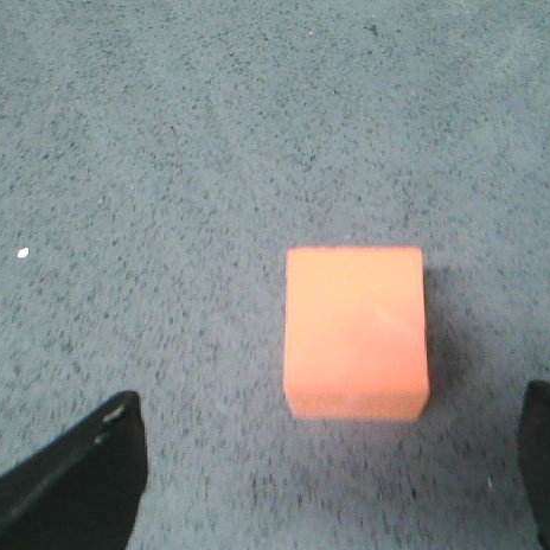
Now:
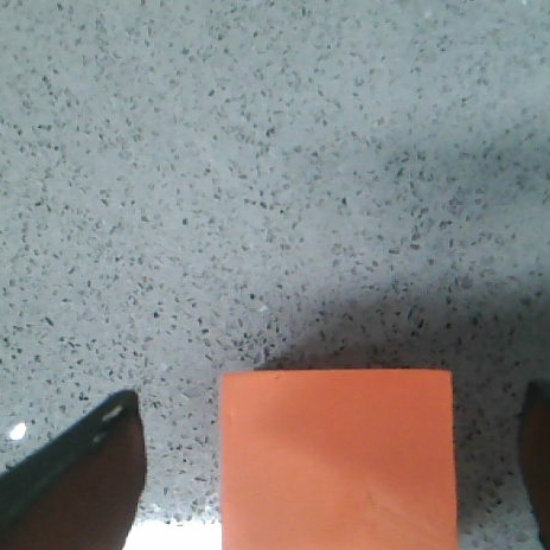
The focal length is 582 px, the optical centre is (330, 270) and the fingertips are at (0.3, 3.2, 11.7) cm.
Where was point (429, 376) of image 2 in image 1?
[408, 250]
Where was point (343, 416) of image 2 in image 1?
[357, 271]
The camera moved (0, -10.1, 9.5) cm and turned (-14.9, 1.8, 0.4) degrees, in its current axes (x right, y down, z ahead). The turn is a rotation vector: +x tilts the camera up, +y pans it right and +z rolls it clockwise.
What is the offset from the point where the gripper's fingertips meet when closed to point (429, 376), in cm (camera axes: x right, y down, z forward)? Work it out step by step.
In image 1: (408, 250)
Lens distortion: small
With the camera's turn undone = (408, 250) rotated by (14.9, -1.8, -0.4) degrees = (392, 93)
Parallax in y = 93 − 376 = -283 px
Pixels from centre = 93 − 270 = -177 px
Depth = (focal length × move down − pixels from centre × move ahead) / parallax = (582 × (-10.1) − (-177) × 9.5) / (-283) = (-5878.2 − (-1681.5)) / (-283) = -4196.7 / (-283) = 14.8 cm
Right of the camera = (x − centre x) × depth / focal length = (429 − 330) × 14.8 / 582 = 2.5 cm
Down from the camera = (y − centre y) × depth / focal length = (376 − 270) × 14.8 / 582 = 2.7 cm
Offset = (right, down, depth) − fingertips = (2.5, 2.7, 14.8) − (0.3, 3.2, 11.7) = (2.2, -0.5, 3.1) cm
Would closing now pinch that exact spot? no
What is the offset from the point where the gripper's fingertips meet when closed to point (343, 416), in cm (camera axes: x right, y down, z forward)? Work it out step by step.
In image 1: (357, 271)
Lens distortion: small
With the camera's turn undone = (357, 271) rotated by (14.9, -1.8, -0.4) degrees = (339, 116)
Parallax in y = 116 − 416 = -300 px
Pixels from centre = 116 − 270 = -154 px
Depth = (focal length × move down − pixels from centre × move ahead) / parallax = (582 × (-10.1) − (-154) × 9.5) / (-300) = (-5878.2 − (-1463)) / (-300) = -4415.2 / (-300) = 14.7 cm
Right of the camera = (x − centre x) × depth / focal length = (343 − 330) × 14.7 / 582 = 0.3 cm
Down from the camera = (y − centre y) × depth / focal length = (416 − 270) × 14.7 / 582 = 3.7 cm
Offset = (right, down, depth) − fingertips = (0.3, 3.7, 14.7) − (0.3, 3.2, 11.7) = (0.0, 0.5, 3.0) cm
Would closing now pinch that exact spot? no
